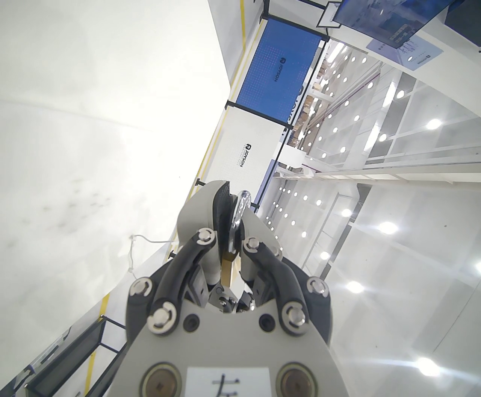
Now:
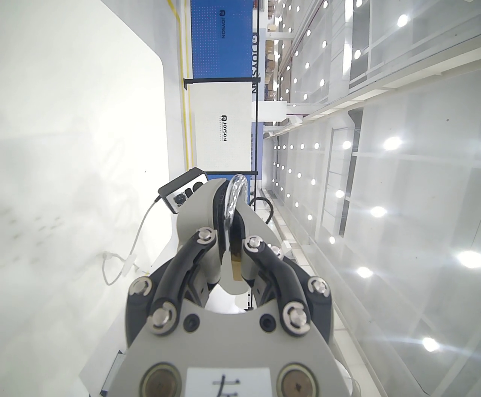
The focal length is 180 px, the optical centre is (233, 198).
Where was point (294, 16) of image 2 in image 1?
[339, 84]
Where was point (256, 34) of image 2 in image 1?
[304, 88]
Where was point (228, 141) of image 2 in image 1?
[243, 168]
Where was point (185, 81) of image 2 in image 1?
[227, 102]
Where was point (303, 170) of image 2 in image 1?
[298, 219]
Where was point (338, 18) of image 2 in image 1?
[377, 101]
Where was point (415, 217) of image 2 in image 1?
[387, 305]
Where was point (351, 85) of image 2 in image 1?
[368, 162]
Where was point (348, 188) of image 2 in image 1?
[334, 253]
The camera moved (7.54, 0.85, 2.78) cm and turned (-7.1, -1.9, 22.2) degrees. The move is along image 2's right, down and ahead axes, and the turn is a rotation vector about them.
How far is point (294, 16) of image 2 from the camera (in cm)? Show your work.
In image 1: (339, 84)
Lens distortion: too large to triangulate
Estimated depth ≈ 866.5 cm
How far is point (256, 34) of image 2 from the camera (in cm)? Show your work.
In image 1: (304, 88)
Lens distortion: too large to triangulate
Estimated depth ≈ 248.1 cm
